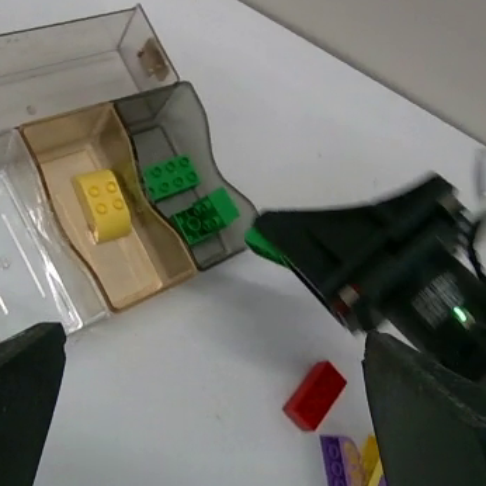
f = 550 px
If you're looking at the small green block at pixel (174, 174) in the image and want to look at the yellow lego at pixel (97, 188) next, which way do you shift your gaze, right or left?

left

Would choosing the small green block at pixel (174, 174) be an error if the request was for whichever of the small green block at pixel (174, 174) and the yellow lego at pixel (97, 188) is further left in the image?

yes

